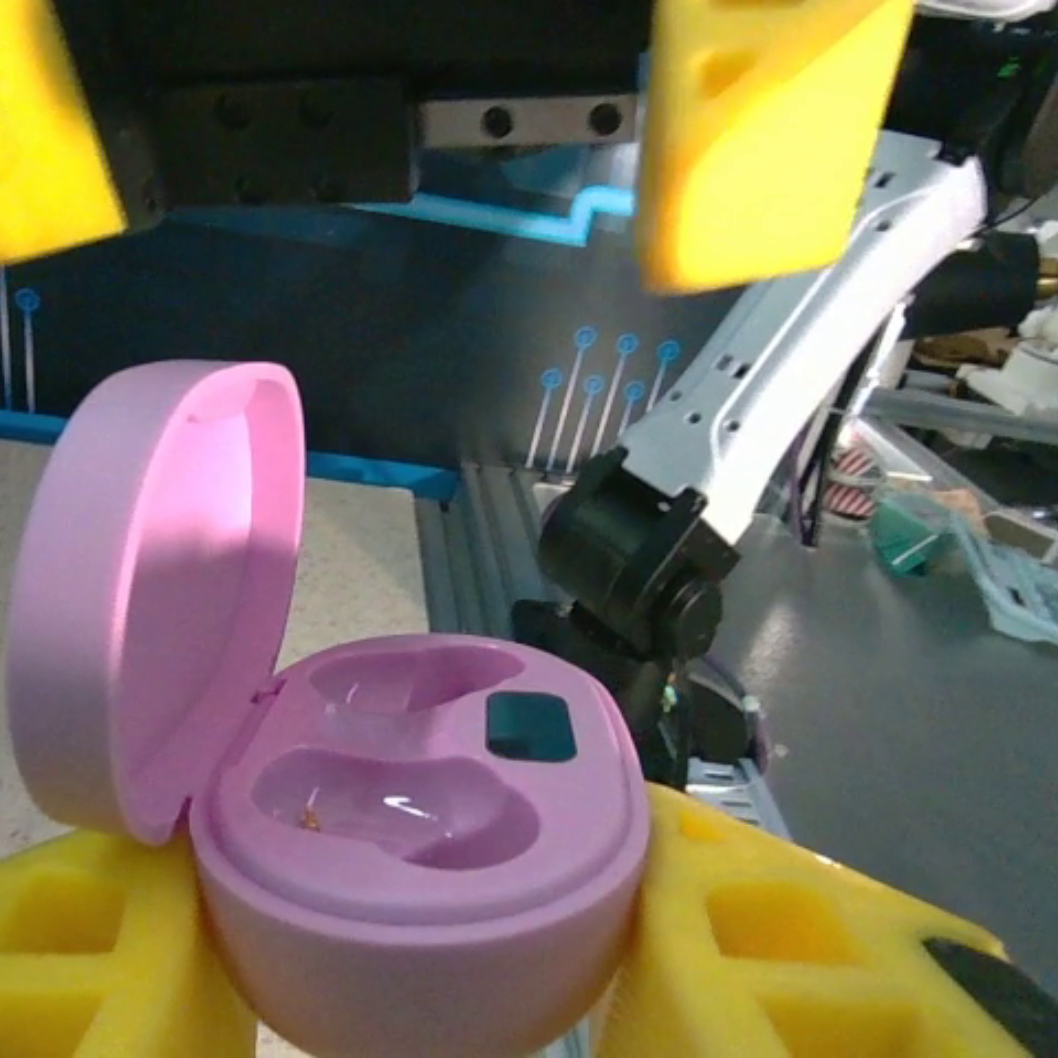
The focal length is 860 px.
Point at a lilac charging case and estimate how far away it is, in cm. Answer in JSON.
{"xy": [417, 891], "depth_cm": 5.8}
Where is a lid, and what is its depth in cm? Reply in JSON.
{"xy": [157, 556], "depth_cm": 7.4}
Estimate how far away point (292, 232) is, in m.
0.65
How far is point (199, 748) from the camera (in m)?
0.08
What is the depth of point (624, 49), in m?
0.14
